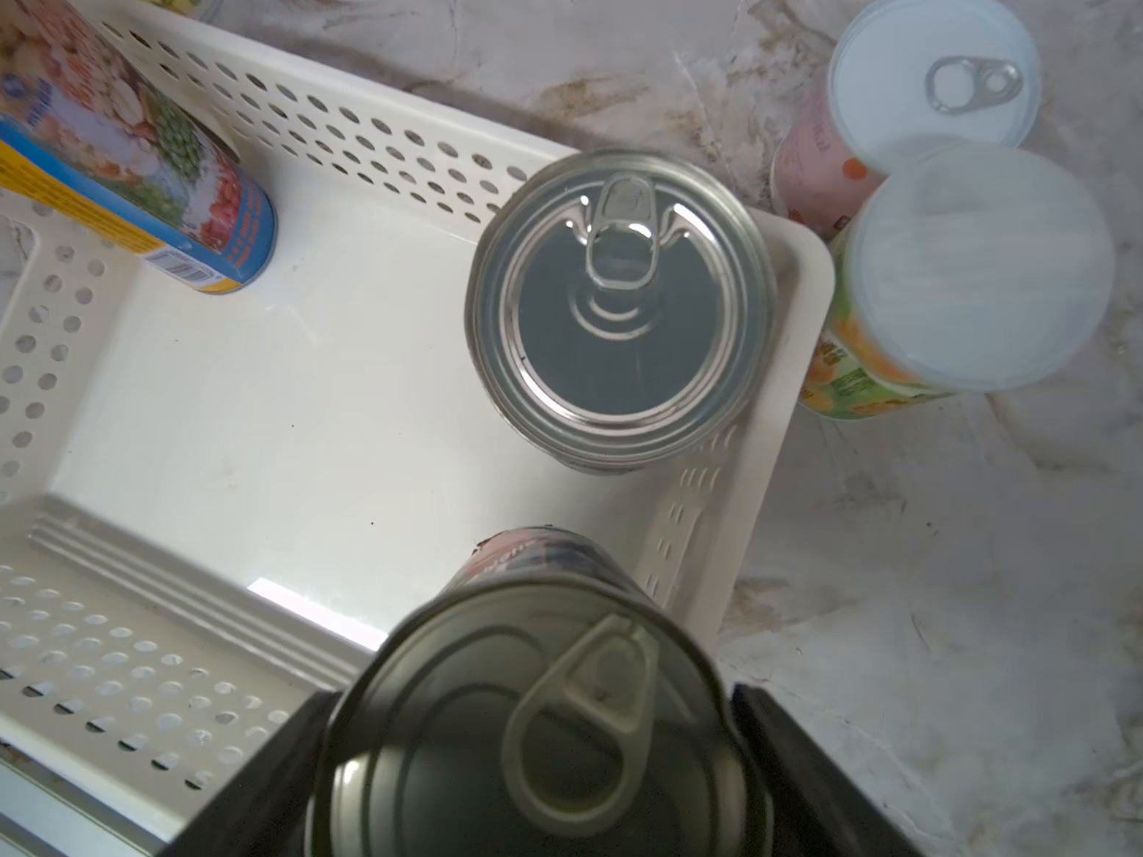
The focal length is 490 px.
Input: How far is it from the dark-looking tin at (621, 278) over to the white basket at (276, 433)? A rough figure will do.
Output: 8 inches.
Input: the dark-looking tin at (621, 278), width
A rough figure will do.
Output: 3 inches.
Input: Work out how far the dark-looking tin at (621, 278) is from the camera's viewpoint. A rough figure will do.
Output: 6 inches.
